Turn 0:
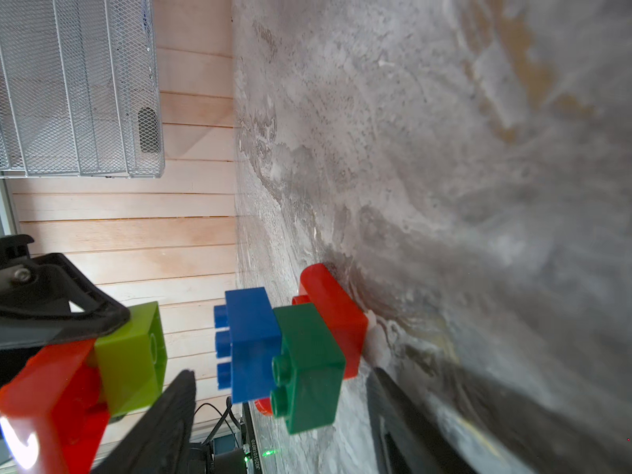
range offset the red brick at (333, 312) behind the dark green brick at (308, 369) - 1 inch
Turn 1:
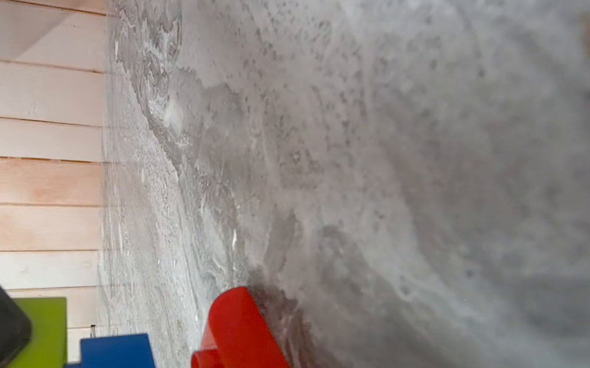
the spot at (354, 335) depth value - 4 inches
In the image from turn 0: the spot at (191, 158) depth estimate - 21 inches
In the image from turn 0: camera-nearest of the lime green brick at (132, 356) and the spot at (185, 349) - the lime green brick at (132, 356)
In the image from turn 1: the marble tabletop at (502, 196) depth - 3 inches
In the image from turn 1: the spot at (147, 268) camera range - 10 inches
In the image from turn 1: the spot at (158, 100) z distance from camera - 10 inches
